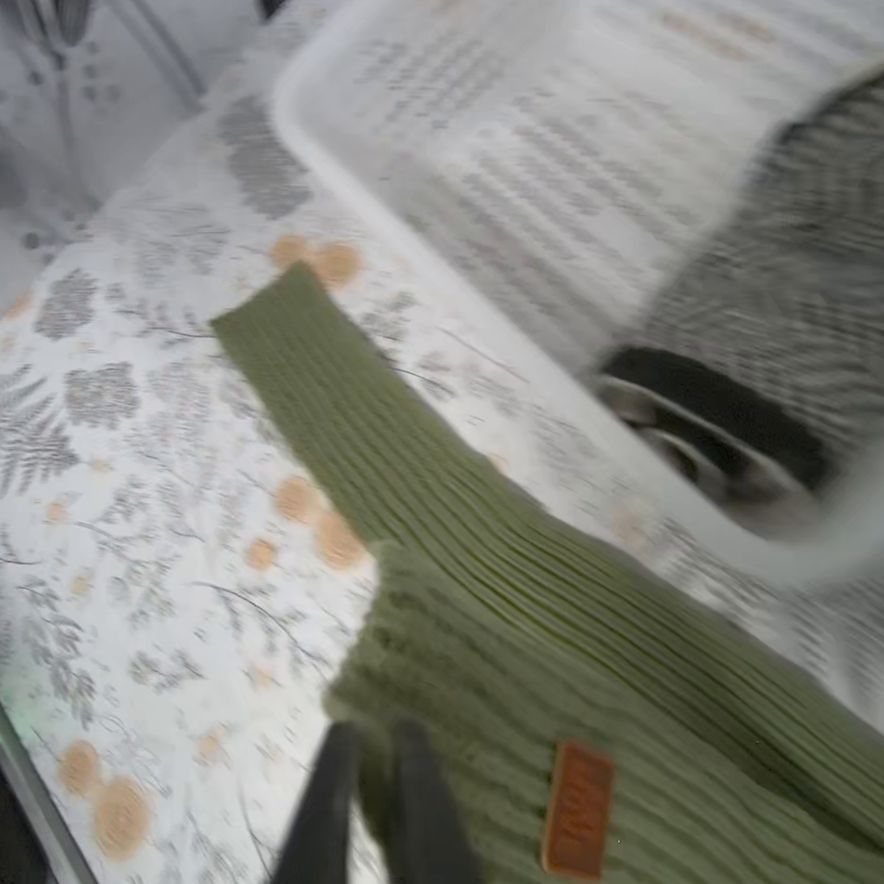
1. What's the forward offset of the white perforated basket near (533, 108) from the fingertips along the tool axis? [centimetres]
37.8 cm
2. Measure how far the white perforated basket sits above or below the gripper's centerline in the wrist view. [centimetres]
Up by 11.2 cm
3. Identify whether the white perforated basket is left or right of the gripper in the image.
Right
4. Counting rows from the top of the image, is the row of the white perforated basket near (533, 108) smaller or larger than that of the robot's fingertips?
Smaller
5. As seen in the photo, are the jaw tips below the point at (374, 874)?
No
